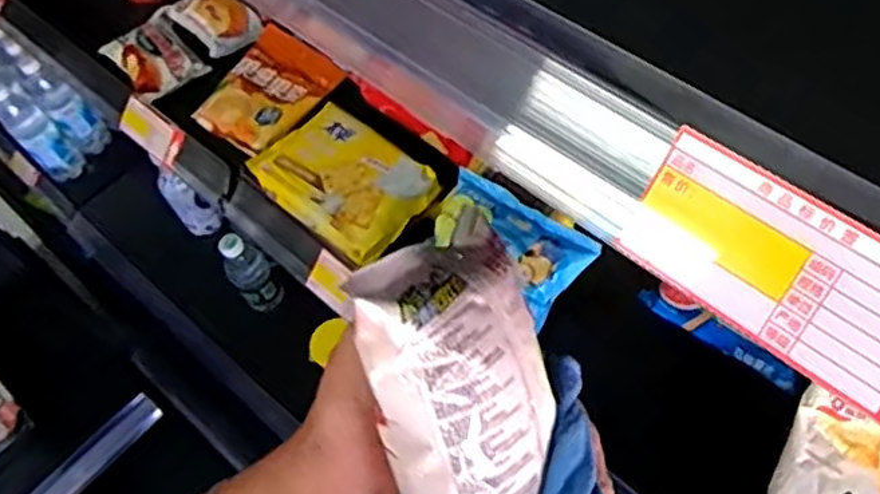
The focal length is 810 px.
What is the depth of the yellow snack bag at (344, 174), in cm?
67.1
